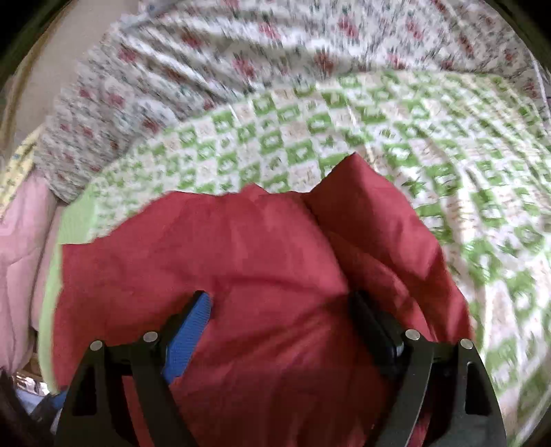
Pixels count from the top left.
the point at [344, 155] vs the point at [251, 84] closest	The point at [344, 155]
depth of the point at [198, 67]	27.8 cm
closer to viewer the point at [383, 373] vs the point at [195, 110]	The point at [383, 373]
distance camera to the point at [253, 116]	33.4 cm
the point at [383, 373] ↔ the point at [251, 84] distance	43.9 cm
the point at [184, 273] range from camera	12.0 cm
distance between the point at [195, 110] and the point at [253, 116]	13.3 cm
